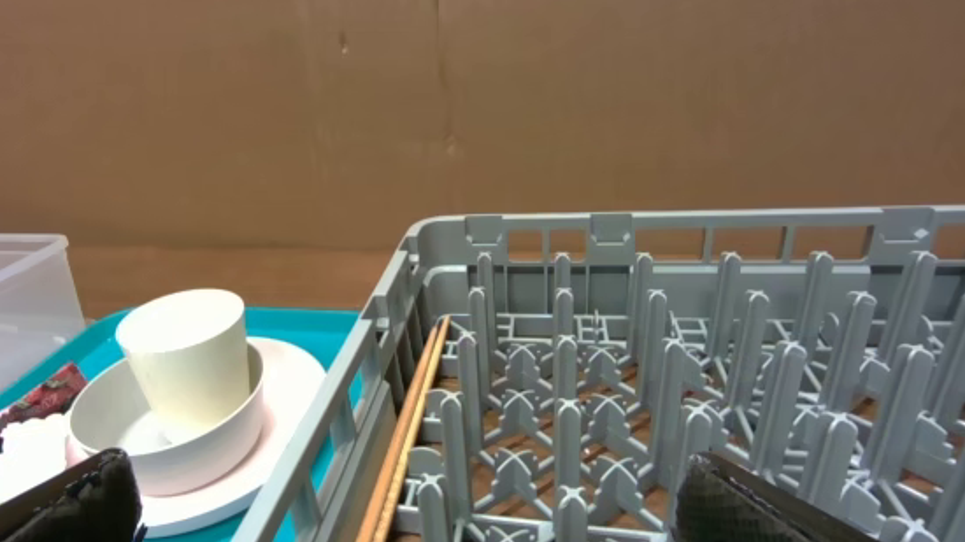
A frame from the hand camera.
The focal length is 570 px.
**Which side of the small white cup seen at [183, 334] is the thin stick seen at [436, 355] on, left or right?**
Right

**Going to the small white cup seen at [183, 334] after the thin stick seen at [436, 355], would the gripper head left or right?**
Left

